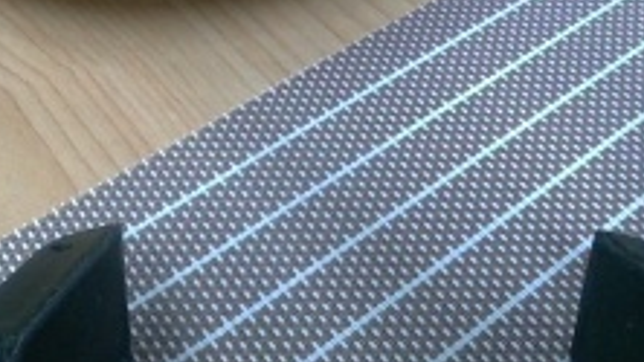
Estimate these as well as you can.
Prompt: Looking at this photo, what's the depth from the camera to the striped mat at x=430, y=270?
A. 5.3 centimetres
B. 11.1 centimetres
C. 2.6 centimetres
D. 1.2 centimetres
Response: B

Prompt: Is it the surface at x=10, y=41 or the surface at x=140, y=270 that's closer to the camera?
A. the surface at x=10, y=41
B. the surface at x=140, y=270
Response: B

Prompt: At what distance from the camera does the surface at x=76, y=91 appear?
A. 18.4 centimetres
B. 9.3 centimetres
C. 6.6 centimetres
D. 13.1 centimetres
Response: D

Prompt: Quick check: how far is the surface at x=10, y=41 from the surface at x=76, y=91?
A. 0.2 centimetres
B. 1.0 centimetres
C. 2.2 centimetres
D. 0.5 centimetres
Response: C

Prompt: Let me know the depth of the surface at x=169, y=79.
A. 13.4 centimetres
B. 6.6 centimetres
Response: A

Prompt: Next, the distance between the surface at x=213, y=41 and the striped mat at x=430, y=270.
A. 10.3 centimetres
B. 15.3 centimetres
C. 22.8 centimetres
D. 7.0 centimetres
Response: D

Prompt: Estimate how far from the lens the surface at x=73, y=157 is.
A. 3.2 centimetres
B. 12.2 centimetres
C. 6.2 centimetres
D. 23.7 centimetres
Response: B

